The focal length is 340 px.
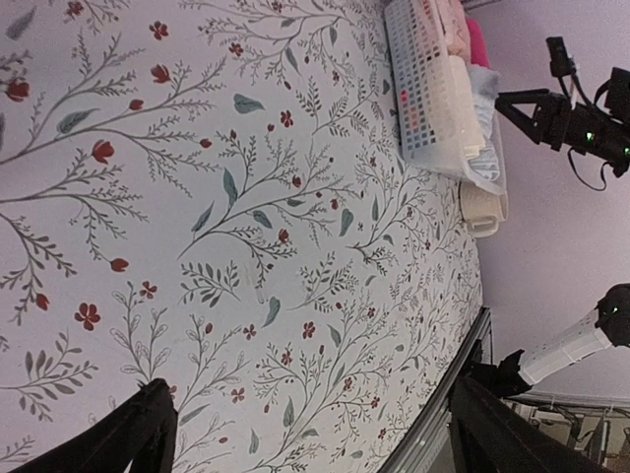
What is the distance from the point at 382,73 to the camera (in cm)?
44.1

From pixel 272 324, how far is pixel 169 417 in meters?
0.193

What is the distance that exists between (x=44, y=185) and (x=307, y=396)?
0.941 feet

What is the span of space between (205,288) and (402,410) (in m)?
0.368

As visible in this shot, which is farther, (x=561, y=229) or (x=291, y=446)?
(x=561, y=229)

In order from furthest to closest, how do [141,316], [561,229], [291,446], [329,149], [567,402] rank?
[567,402], [561,229], [329,149], [291,446], [141,316]

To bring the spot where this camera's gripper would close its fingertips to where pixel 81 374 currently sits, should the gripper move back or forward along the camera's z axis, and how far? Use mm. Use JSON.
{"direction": "forward", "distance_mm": 70}

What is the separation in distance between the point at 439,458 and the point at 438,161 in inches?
23.21

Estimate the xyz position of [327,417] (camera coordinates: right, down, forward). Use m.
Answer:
(0.016, 0.198, 0.322)

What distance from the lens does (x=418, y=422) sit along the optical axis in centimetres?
47.8

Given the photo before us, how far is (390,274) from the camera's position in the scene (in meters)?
0.418

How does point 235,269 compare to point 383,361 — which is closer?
point 235,269

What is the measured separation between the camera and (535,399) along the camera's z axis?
0.741 metres

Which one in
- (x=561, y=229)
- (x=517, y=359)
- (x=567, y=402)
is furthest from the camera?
(x=567, y=402)

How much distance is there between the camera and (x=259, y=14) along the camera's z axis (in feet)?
0.928

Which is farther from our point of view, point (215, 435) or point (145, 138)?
point (215, 435)

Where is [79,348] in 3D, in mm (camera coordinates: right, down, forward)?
(-145, 73, 166)

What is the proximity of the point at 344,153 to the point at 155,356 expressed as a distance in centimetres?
27.5

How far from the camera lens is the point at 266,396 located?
268mm

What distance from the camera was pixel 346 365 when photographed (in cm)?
34.9

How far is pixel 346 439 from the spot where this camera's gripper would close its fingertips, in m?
0.320

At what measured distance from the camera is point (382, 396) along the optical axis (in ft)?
1.312

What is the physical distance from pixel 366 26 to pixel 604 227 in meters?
0.628

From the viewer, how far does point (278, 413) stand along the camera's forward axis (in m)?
0.276

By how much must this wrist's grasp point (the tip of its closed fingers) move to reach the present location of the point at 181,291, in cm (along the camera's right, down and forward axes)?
(-9.2, -1.0, 12.9)

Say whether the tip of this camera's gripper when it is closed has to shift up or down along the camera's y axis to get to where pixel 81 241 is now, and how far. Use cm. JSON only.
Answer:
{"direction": "up", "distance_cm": 4.6}

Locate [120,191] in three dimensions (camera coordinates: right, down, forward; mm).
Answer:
(-125, -26, 194)
